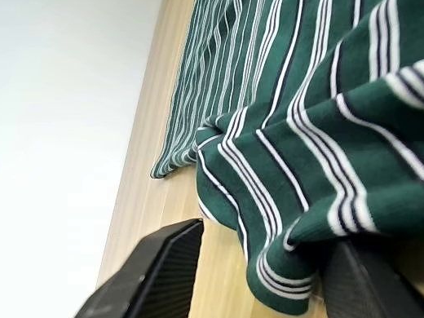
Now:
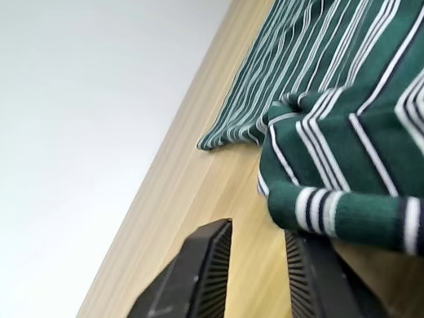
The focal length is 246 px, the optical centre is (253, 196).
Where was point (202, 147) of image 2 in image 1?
[155, 175]
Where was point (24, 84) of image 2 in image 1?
out of view
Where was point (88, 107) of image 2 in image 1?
[31, 160]
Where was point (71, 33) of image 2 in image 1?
out of view
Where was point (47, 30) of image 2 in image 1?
out of view
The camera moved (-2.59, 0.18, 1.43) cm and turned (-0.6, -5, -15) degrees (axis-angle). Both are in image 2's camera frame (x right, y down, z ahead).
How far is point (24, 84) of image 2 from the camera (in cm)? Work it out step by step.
Same point in image 1: out of view, so can't triangulate
Estimated depth ≈ 51.9 cm
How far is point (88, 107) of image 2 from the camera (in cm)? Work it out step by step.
Same point in image 1: (31, 160)
Lens distortion: small
With the camera's turn undone = (31, 160) rotated by (0.6, 5, 15) degrees = (82, 110)
Parallax in x = 82 - 88 = -6 px, too small to triangulate
Estimated depth ≈ 57.9 cm
